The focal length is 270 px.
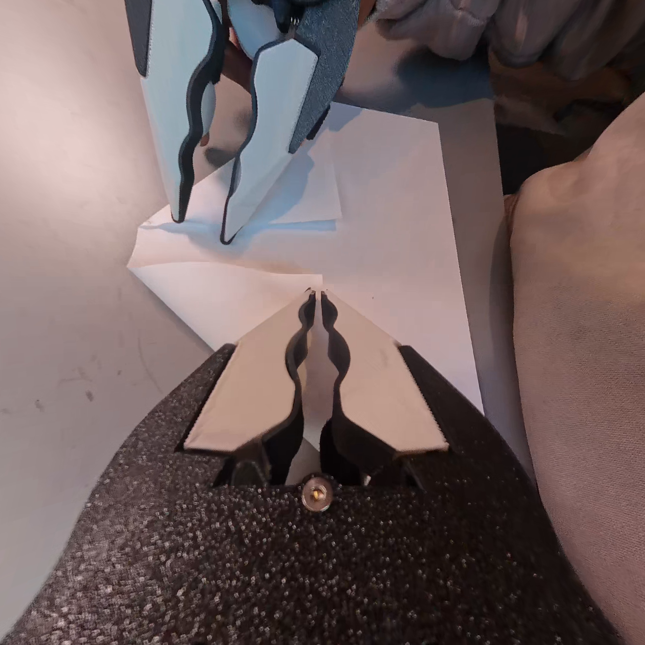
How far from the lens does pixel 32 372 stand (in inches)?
5.44

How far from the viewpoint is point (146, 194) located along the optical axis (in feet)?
0.57

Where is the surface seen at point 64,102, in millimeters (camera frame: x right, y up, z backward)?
(-170, 145, -178)

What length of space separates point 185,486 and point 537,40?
364 mm

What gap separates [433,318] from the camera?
18.9 centimetres

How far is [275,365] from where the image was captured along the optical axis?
0.09m

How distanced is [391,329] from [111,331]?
0.17m

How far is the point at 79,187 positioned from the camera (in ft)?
0.55

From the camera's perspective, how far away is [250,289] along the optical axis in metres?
0.17

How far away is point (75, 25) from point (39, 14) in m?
0.02

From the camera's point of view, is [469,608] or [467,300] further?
[467,300]

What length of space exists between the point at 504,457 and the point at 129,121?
27.0cm

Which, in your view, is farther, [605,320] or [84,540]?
[605,320]

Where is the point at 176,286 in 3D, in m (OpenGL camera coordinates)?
(-0.088, 0.021, -0.162)

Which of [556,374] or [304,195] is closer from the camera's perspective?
[556,374]

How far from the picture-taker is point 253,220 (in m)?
0.18

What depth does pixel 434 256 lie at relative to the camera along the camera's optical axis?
0.20 metres

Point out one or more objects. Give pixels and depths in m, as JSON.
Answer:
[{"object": "pale table", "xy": [70, 314], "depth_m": 0.148}]
